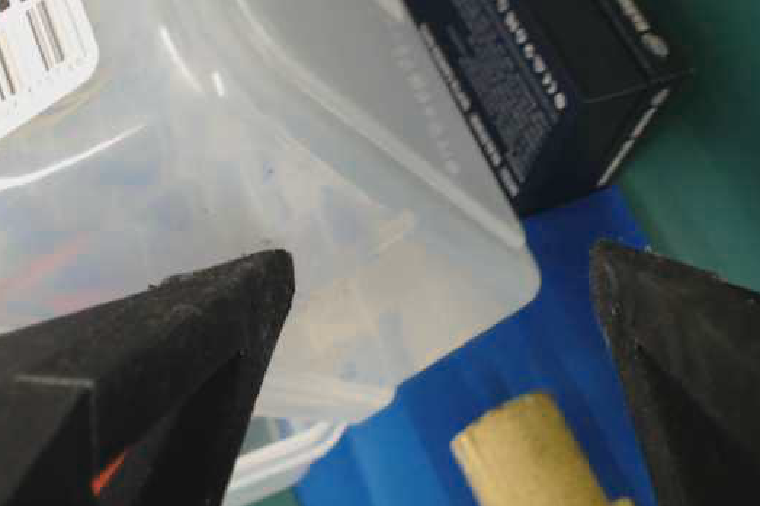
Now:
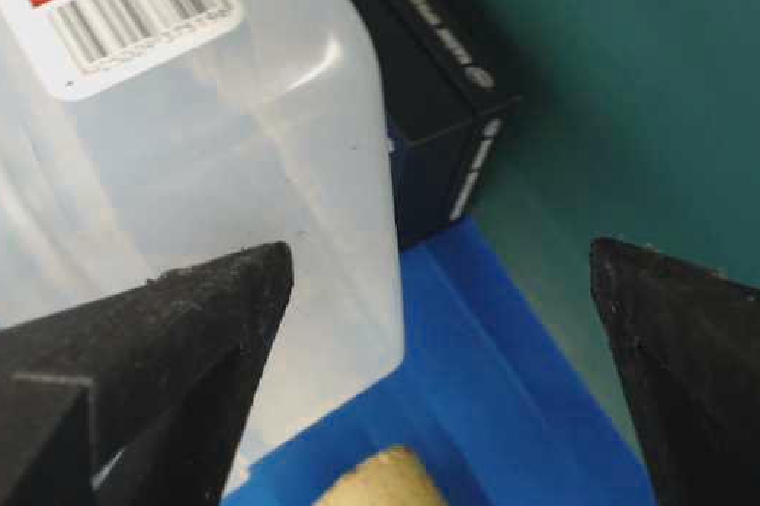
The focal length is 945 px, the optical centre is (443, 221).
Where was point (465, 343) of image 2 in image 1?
hidden
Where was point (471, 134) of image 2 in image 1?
[640, 100]
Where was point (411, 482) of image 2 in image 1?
[553, 426]
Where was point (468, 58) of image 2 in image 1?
[645, 26]
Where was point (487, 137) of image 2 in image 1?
[653, 106]
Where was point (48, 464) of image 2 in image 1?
on the gripper
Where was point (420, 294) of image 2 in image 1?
[562, 254]
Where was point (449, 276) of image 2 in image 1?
[591, 240]
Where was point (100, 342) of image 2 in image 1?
on the gripper
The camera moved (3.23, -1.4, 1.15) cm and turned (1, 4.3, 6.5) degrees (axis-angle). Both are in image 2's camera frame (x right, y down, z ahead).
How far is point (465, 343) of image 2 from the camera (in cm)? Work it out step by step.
Match in image 1: hidden, so can't triangulate
Depth by eye: about 39.1 cm
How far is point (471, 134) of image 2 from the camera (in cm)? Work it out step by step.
Match in image 1: (640, 100)
Lens distortion: small
Corrected for the turn = (640, 100) rotated by (-1, -4.3, -6.5) degrees = (553, 101)
Parallax in x = 553 - 471 = 82 px
Pixels from centre = 553 - 443 = 110 px
Depth = (focal length * move right - pixels from centre * move ahead) / parallax = (945 * 3.23 - 110 * 1.15) / 82 = (3052.35 - 126.5) / 82 = 2925.85 / 82 = 35.7 cm
